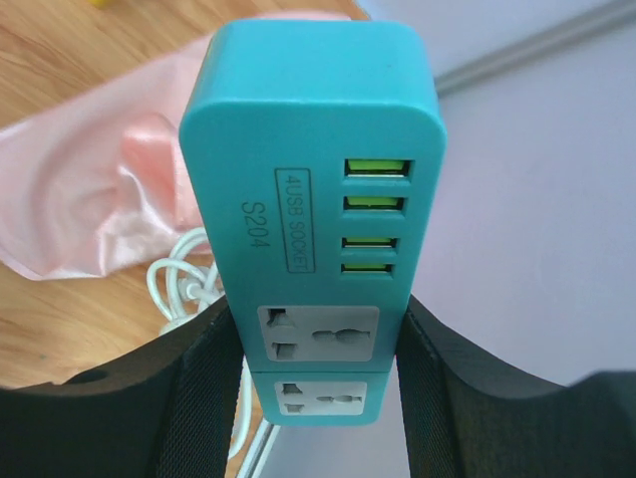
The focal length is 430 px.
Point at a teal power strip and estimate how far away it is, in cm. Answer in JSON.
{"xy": [315, 136], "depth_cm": 7.3}
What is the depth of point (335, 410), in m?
0.16
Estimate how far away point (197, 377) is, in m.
0.08
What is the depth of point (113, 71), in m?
0.41
